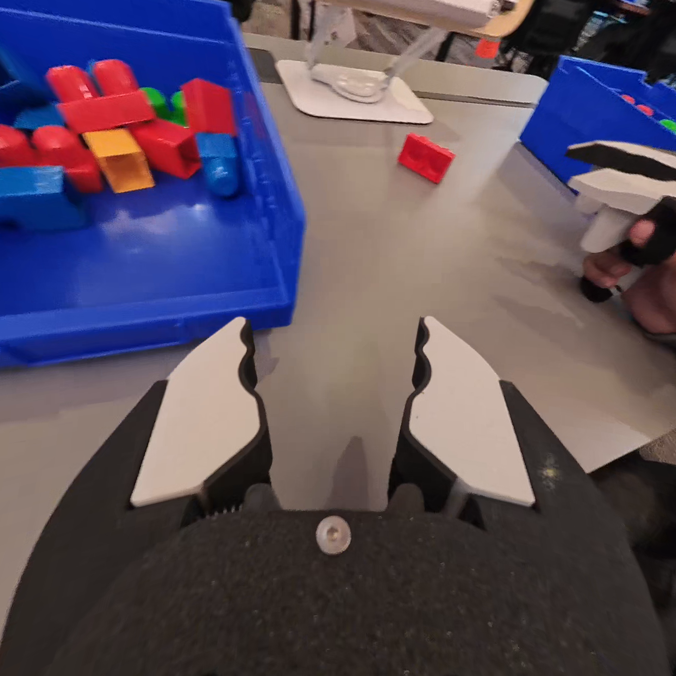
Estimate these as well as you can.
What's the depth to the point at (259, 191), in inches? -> 8.3 in
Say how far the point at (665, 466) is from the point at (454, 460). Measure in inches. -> 17.8 in
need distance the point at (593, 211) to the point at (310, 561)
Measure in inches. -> 15.3 in
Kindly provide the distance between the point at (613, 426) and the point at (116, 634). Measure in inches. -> 12.8 in
